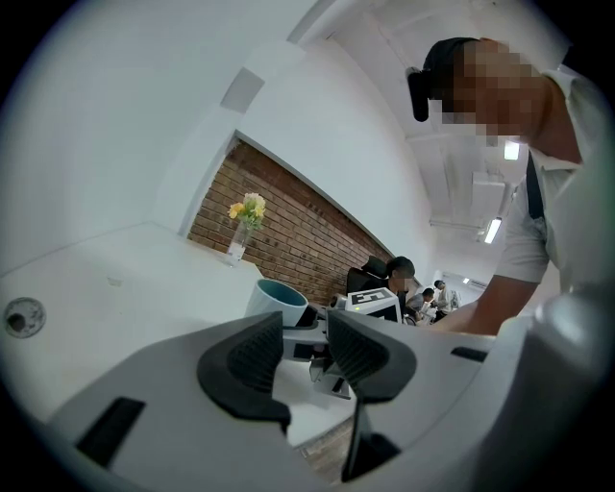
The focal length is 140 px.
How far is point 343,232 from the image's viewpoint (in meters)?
1.443

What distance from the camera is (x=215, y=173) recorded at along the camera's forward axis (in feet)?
2.468

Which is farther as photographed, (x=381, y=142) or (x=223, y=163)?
(x=381, y=142)

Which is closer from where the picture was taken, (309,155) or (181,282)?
(181,282)

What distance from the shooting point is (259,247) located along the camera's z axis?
1016 mm

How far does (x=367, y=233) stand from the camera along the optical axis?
167.2 cm

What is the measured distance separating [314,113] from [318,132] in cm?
14.7

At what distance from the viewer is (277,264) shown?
3.679 ft

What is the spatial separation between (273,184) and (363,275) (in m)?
1.131

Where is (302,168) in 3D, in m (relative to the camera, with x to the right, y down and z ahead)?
(-0.032, -0.519, 0.912)

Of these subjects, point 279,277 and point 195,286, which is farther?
point 279,277

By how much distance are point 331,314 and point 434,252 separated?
558.2 centimetres

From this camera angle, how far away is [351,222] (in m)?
1.474

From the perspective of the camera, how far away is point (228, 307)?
0.981 ft

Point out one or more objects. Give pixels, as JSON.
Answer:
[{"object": "cup", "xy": [280, 300]}]

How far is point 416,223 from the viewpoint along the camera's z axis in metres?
2.266

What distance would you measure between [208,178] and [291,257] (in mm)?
811

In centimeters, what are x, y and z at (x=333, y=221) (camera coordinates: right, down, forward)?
(25.4, -22.5, 134.2)
